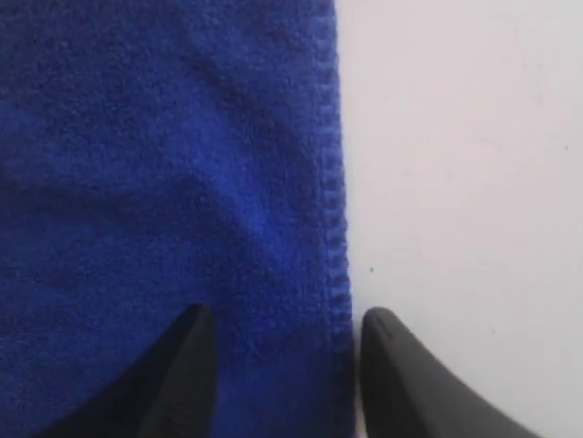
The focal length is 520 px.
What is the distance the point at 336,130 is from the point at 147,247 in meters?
0.053

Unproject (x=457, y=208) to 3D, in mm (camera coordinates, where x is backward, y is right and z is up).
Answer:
(-115, 36, 2)

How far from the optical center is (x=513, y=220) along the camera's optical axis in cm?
11.4

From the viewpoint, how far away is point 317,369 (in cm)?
12.6

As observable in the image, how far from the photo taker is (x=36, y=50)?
0.120m

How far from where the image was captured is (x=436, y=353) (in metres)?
0.120

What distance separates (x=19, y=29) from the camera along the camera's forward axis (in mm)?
120

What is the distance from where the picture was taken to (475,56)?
0.110 meters

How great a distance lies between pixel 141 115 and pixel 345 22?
51 millimetres

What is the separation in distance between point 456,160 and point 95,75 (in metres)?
0.084

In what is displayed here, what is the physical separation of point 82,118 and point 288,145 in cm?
4.9

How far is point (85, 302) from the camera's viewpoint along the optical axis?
12.9cm

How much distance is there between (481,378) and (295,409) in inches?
1.73

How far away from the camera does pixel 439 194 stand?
0.114 m

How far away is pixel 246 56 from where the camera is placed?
0.381 ft

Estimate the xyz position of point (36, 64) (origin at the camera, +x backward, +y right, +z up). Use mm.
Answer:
(-121, -59, 36)

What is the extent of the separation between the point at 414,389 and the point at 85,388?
8.8 cm

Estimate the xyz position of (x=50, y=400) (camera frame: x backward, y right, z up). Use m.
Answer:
(-0.134, -0.061, -0.046)
